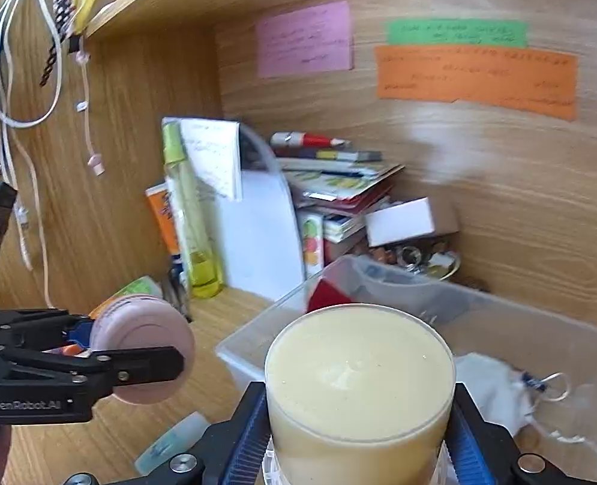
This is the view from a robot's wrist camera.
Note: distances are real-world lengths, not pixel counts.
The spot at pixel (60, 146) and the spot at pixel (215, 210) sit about 21.9 cm from each other.
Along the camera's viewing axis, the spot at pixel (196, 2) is 32.0 cm out.
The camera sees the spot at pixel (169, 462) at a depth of 7.0 cm.
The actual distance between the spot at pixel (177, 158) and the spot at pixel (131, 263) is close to 17.0 cm.
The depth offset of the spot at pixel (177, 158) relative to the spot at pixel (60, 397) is 27.9 cm.
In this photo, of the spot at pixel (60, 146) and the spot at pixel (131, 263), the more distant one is the spot at pixel (131, 263).
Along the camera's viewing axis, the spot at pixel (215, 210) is 45.2 cm out.
